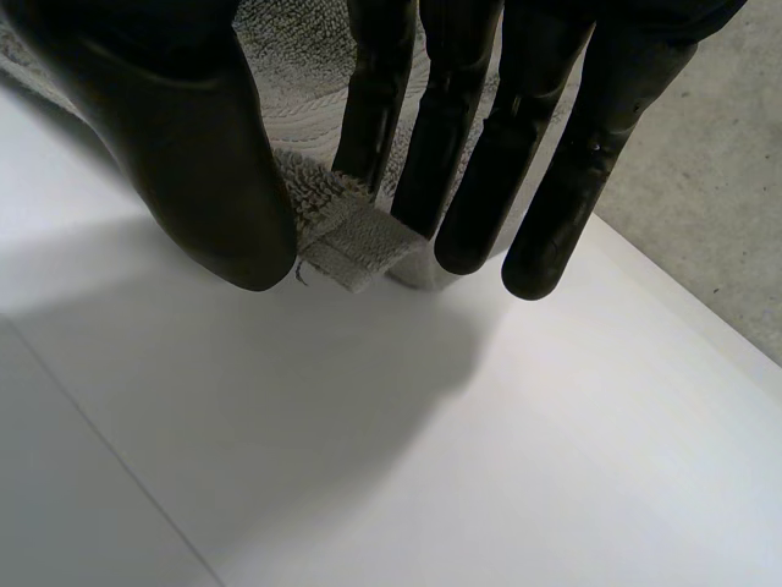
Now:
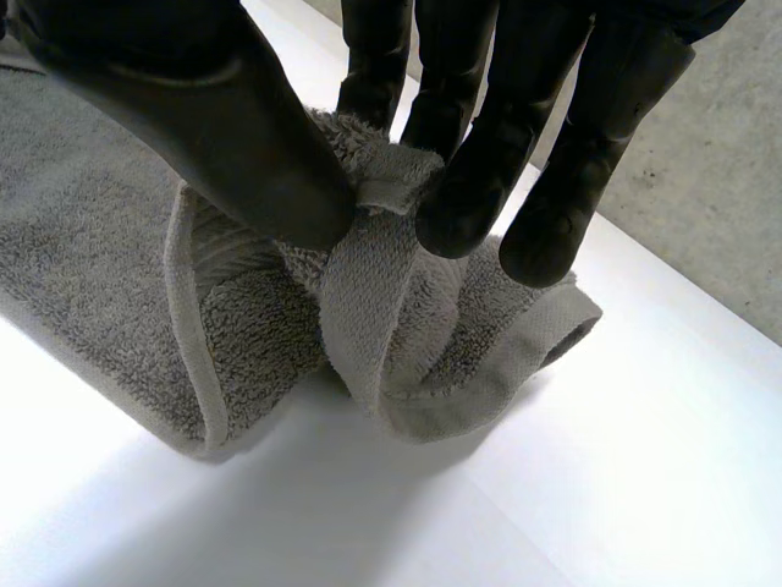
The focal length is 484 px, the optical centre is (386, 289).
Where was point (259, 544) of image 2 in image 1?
out of view
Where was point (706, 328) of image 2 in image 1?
[686, 318]
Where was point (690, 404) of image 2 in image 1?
[713, 427]
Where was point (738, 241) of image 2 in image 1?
[711, 216]
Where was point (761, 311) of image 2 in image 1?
[731, 300]
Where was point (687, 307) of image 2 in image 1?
[661, 292]
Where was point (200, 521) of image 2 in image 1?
out of view
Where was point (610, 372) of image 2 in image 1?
[611, 381]
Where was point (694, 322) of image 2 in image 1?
[673, 310]
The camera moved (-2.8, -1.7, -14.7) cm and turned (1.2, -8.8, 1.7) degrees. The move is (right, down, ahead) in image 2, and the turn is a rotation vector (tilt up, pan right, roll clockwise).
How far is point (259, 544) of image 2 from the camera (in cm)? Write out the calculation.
In image 1: out of view, so can't triangulate
Depth: about 15.5 cm
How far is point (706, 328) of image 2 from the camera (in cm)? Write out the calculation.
In image 1: (686, 318)
Lens distortion: small
Without the rotation = (686, 318) rotated by (-1.2, 8.8, -1.7) degrees = (802, 321)
Parallax in x = 802 - 706 = 96 px
Pixels from centre = 802 - 386 = 416 px
Depth = (focal length * move right - pixels from centre * move ahead) / parallax = (484 * (-2.8) - 416 * (-14.7)) / 96 = (-1355.2 - (-6115.2)) / 96 = 4760 / 96 = 49.6 cm
